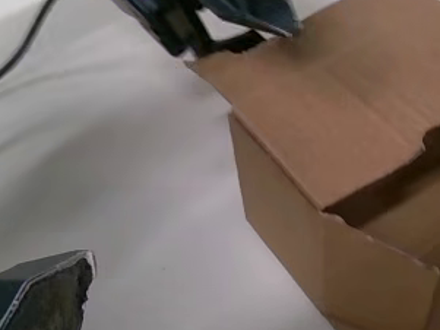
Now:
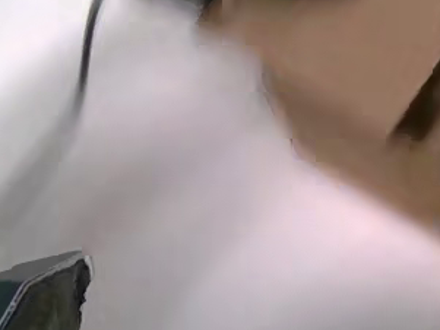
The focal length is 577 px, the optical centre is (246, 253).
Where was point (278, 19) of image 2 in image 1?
moved
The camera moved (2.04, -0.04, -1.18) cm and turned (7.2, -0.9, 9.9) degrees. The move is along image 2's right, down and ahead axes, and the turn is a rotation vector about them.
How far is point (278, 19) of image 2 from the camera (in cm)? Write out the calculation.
Match in image 1: it moved, so can't triangulate
Estimated depth ≈ 21.4 cm
